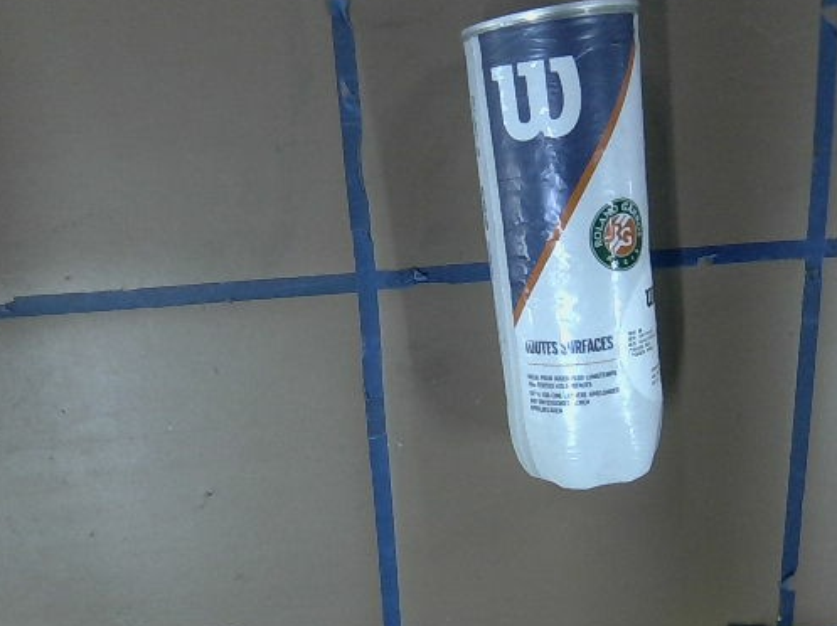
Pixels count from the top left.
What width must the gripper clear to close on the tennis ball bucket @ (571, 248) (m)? 0.069
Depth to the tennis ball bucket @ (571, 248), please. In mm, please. 332
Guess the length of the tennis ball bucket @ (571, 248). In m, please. 0.208
